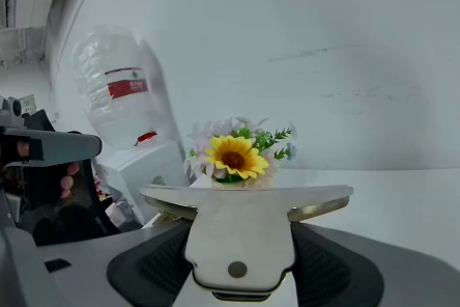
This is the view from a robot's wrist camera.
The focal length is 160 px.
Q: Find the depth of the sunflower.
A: approximately 0.236 m
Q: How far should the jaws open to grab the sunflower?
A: approximately 0.087 m
